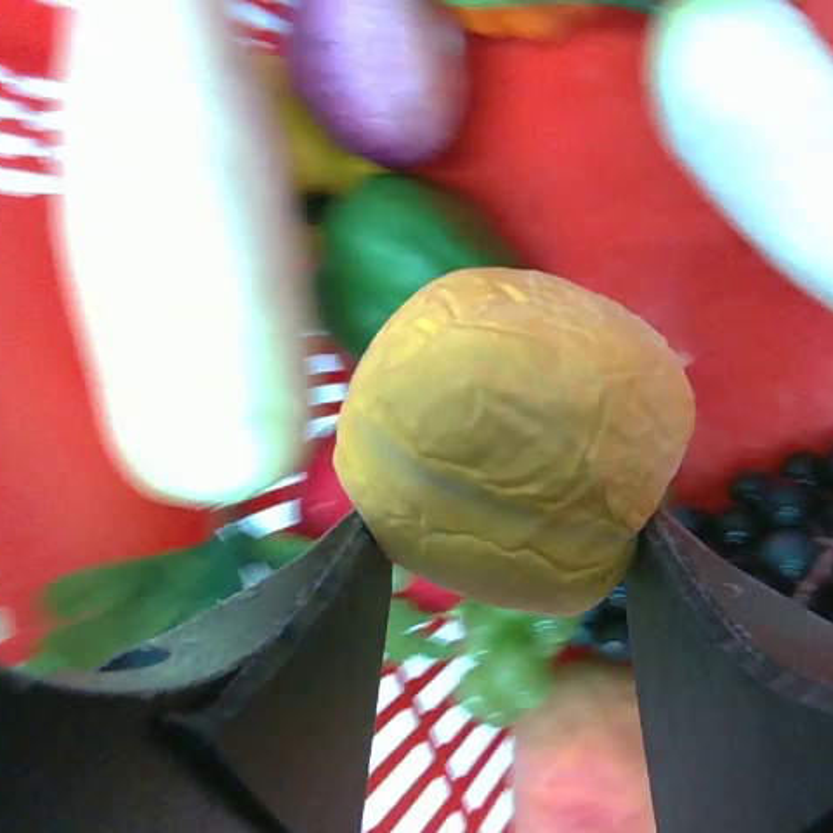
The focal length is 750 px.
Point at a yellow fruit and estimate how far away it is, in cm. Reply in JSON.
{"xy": [518, 424], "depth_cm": 10.7}
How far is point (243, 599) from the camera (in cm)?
9.3
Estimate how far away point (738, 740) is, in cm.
7.0
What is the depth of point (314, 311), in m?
0.281
